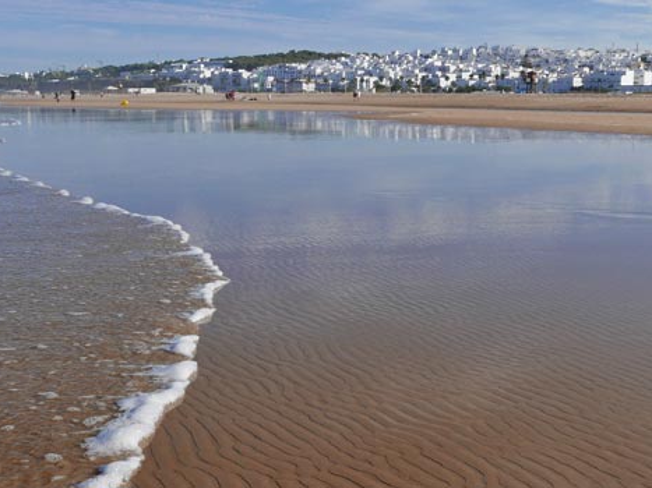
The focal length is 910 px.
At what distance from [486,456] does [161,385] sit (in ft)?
6.23

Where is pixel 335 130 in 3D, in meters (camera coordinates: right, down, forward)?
(0.36, -4.05, 32.25)

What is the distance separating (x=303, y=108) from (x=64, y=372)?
197 feet

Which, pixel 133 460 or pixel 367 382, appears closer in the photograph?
pixel 133 460

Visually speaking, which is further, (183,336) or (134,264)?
(134,264)

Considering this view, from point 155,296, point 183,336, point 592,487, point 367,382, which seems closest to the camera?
point 592,487

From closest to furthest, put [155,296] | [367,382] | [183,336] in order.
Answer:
[367,382] < [183,336] < [155,296]

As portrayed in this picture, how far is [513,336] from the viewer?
5.60 meters

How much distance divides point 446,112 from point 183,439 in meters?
47.4

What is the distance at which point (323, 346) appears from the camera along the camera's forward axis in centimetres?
551

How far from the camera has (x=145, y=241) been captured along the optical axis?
9185mm

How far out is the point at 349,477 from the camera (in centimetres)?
378

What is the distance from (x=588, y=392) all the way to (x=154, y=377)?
2.35m

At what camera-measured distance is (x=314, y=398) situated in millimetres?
4672

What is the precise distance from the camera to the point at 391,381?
16.0ft

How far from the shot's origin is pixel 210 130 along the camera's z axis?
108 ft

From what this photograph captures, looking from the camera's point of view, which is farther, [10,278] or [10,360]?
[10,278]

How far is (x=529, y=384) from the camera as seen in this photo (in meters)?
4.76

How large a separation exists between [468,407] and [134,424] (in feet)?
5.34

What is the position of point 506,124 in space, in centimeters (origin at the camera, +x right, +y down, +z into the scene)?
(683, -451, 3406)

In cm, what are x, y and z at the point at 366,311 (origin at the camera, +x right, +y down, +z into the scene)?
(29, 47, 632)

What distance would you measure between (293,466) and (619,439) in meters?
1.46

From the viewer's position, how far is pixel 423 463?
12.7 feet
